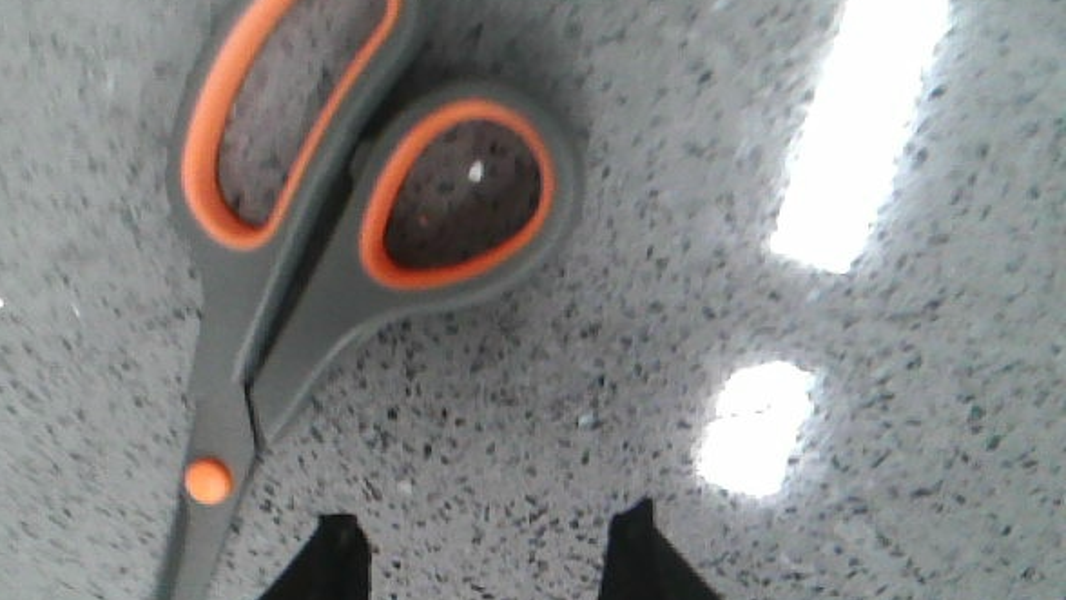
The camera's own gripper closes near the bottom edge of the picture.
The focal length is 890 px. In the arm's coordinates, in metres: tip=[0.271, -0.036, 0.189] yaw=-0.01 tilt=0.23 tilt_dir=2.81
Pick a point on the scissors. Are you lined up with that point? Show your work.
Scissors: at (287, 309)
Where the gripper would land: (556, 393)
Offset right in the image ≈ -0.056 m
Offset up in the image ≈ 0.014 m
Image right, in the arm's axes = (cos(yaw), sin(yaw)) = (cos(-0.01), sin(-0.01)) = (1.000, -0.010)
Image up, in the arm's axes = (-sin(yaw), cos(yaw)) = (0.010, 1.000)
Move = offset right * image right + offset up * image up = -0.056 * (1.000, -0.010) + 0.014 * (0.010, 1.000) = (-0.056, 0.015) m
Goal = tip + move = (0.271, -0.036) + (-0.056, 0.015) = (0.215, -0.021) m
Length of the move = sqrt((-0.056)^2 + 0.015^2) = 0.058 m
Lined up (within 0.02 m)? 0.058 >= 0.02, so no
